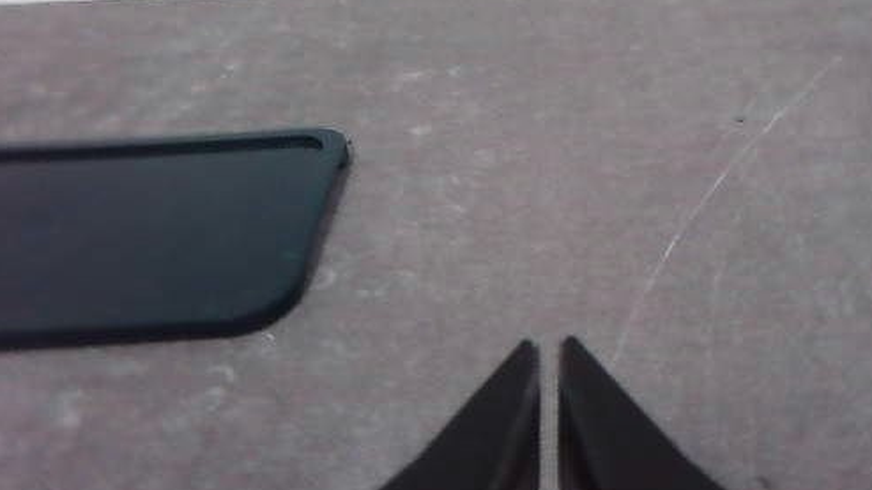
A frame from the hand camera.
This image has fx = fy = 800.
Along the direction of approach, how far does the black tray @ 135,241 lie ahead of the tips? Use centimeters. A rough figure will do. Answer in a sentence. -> Depth-wise, along the approach, the black tray @ 135,241 lies in front of the fingers by 23 cm.
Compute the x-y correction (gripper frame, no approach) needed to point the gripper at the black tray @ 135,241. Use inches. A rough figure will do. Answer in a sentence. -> Aligning the claw with the black tray @ 135,241 in the gripper's own frame takes 7 in left and 4 in down.
